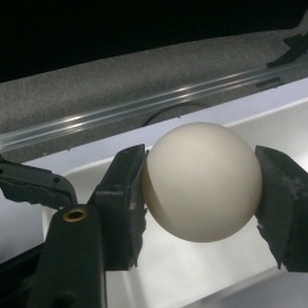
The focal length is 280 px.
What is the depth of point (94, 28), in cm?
103.8
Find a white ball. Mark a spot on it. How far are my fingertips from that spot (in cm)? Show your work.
Where the fingertips would meet: at (193, 169), depth ≈ 11.2 cm
White ball: at (202, 173), depth ≈ 8.6 cm
Ahead = object depth - fingertip depth = 8.6 - 11.2 = -2.6 cm
Right of the fingertips ≈ 0.1 cm
Down from the fingertips ≈ 0.0 cm
Straight-line distance = √(ahead² + right² + down²) = √((-2.6)² + 0.1² + 0.0²) = 2.6 cm
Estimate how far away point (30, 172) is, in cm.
13.7
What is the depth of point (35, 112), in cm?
118.4
